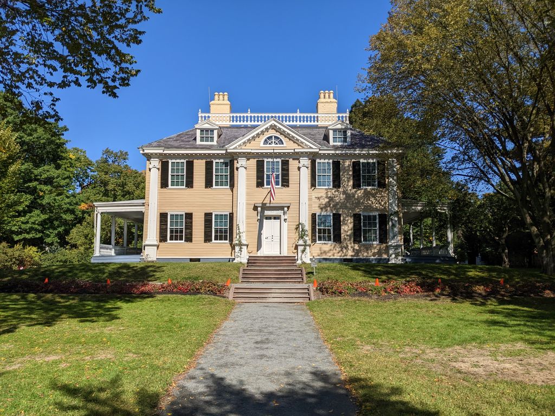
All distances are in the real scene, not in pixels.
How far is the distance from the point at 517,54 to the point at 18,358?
18.0 metres

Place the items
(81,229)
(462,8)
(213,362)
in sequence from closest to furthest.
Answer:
(213,362), (462,8), (81,229)

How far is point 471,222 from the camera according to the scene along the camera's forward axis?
31219mm

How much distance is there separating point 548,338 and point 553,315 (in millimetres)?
3670

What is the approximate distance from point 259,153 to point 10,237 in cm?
2556

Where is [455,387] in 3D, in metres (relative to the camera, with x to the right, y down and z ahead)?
(2.57, 2.60, 5.93)

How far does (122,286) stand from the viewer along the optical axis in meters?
16.6

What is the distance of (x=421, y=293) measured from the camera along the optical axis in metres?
15.7

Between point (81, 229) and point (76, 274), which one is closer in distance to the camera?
point (76, 274)

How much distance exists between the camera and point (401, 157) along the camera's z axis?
24828 mm

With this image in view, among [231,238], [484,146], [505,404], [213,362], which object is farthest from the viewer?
[231,238]

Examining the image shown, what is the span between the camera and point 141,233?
44.2 metres

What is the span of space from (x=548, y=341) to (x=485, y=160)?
1241 cm

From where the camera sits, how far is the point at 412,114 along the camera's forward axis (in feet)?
64.7

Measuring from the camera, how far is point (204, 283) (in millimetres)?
16938

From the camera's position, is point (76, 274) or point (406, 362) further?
point (76, 274)

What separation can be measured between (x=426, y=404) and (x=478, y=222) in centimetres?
2819

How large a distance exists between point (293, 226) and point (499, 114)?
11.9 metres

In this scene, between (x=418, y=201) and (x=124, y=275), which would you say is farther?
(x=418, y=201)

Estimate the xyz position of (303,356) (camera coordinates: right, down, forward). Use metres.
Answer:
(0.51, 2.86, 7.90)

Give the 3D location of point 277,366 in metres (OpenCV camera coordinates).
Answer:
(0.00, 2.78, 7.14)

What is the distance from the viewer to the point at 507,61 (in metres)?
16.1

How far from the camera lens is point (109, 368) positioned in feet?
22.3
